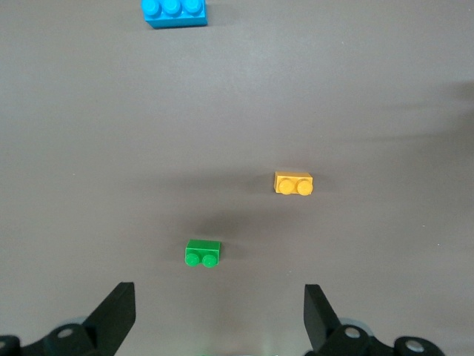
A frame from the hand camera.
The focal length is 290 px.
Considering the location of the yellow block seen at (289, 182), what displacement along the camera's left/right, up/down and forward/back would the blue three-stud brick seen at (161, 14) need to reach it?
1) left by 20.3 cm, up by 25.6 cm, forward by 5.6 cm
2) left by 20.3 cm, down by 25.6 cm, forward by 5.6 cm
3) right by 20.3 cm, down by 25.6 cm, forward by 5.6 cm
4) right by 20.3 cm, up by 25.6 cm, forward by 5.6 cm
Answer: 3
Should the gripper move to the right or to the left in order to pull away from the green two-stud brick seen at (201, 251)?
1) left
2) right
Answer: 2
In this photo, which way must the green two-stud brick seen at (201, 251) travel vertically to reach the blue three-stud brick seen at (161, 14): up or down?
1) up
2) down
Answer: 1
